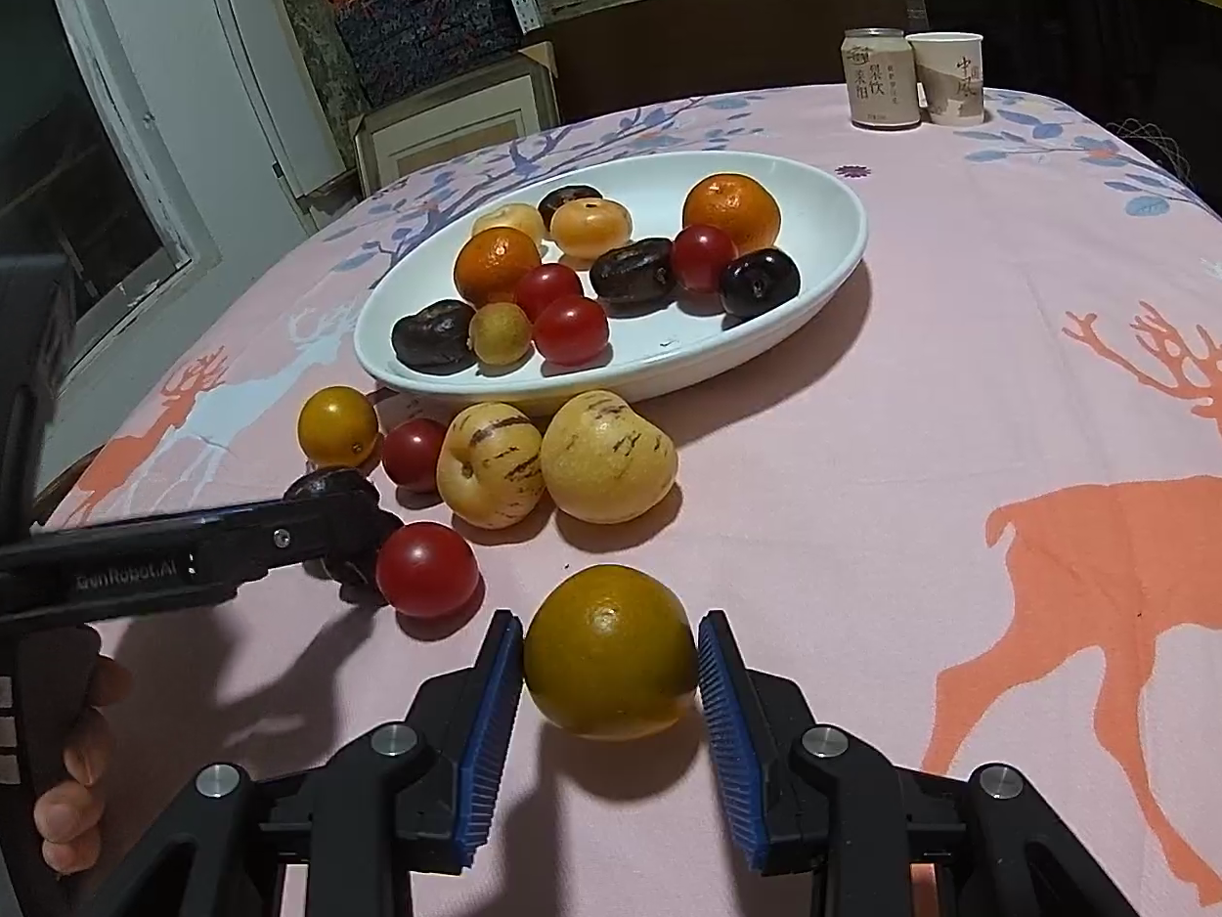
Is the can at (877, 59) nearer to the camera than the red tomato at (425, 570), or the other way round?
[a] the red tomato [b] the can
a
Judging by the image, how wide do you think the red tomato at (425, 570) is?
[a] 0.015 metres [b] 0.030 metres [c] 0.064 metres [d] 0.133 metres
b
